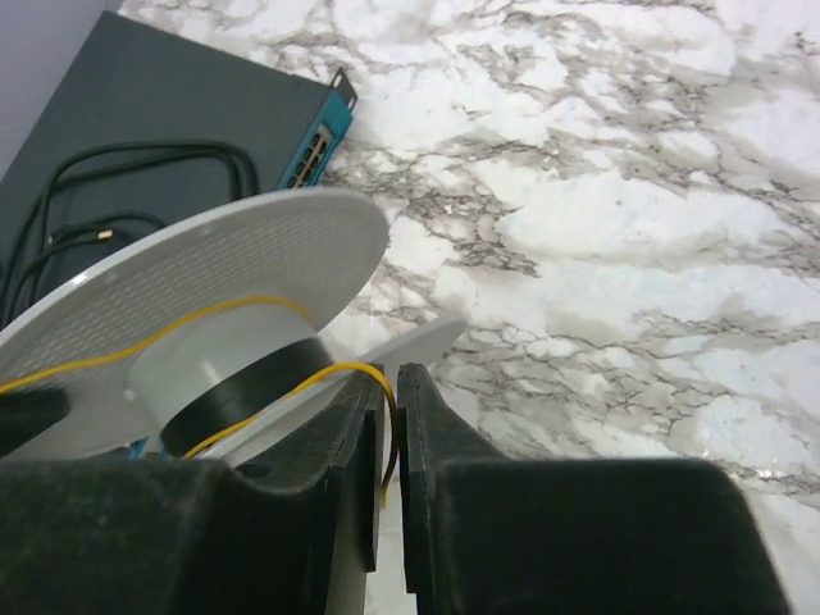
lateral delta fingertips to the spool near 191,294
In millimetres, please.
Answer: Left: 73mm.
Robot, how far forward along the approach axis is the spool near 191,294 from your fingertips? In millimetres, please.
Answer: Approximately 40mm.
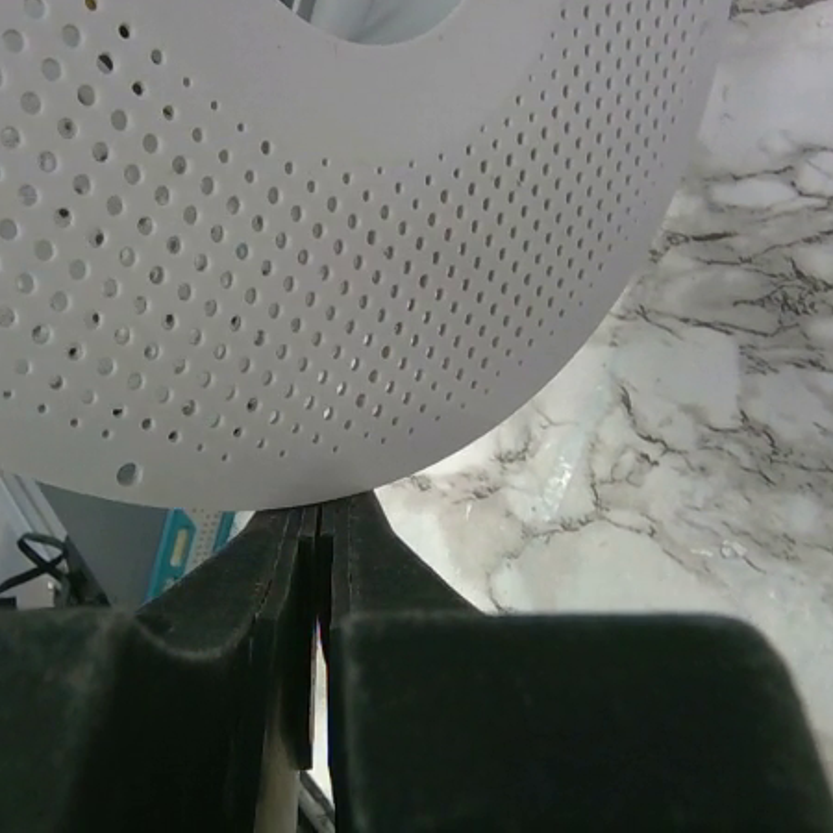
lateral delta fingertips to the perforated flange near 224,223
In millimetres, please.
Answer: Left: 11mm.
